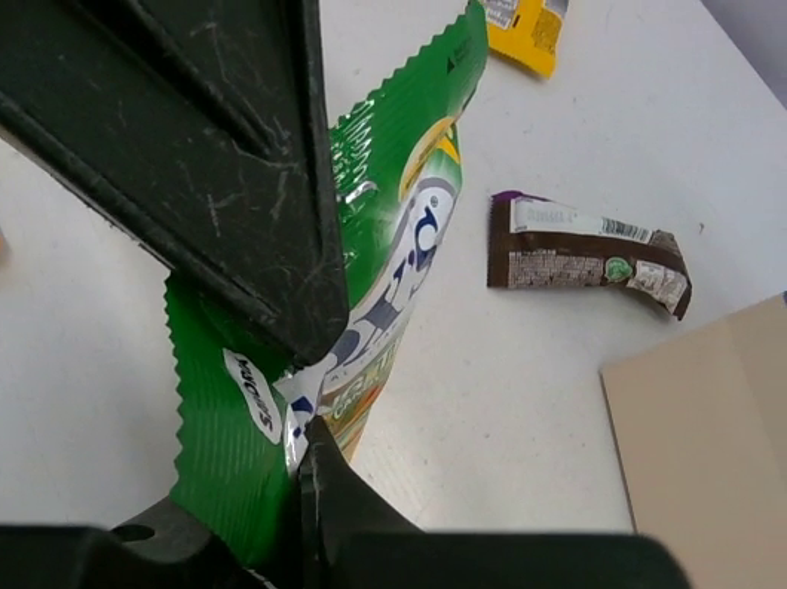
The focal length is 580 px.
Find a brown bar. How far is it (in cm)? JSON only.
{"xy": [587, 260], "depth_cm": 33.1}
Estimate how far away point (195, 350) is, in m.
0.095
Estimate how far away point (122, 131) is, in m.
0.081
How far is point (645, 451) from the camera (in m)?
0.302
